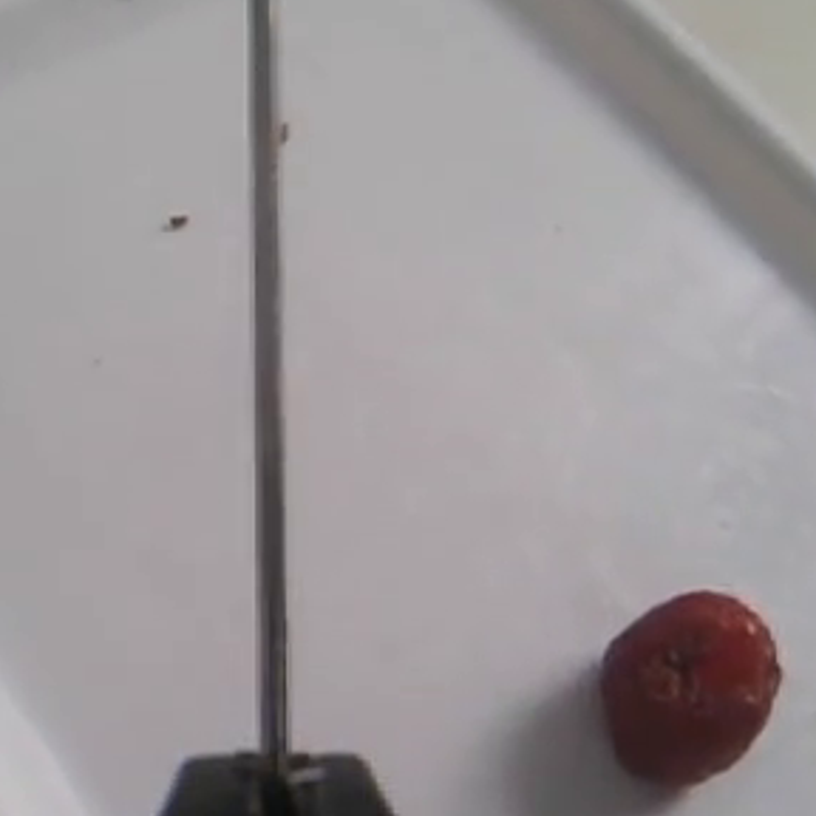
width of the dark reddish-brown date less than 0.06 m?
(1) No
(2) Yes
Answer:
2
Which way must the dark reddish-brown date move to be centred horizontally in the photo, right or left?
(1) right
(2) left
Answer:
2
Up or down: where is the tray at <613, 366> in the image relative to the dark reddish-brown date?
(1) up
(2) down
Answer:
1
